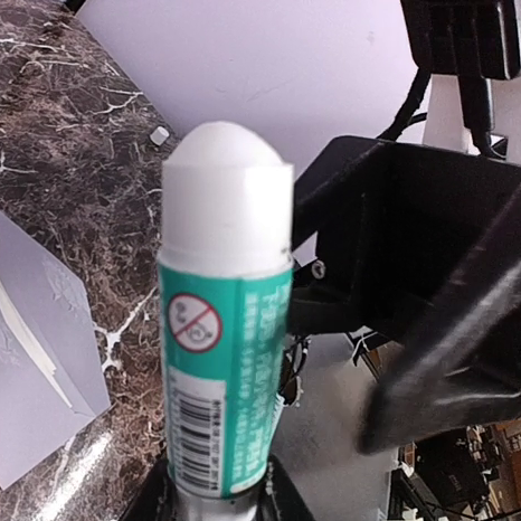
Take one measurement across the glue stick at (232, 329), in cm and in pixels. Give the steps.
Actual size ≈ 2.1 cm
Opposite edges: (161, 328), (285, 330)
Apparent size = √((285 - 161)² + (330 - 328)²) = 124 px
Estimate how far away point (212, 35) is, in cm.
64.9
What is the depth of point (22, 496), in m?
0.230
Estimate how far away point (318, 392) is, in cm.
60.3
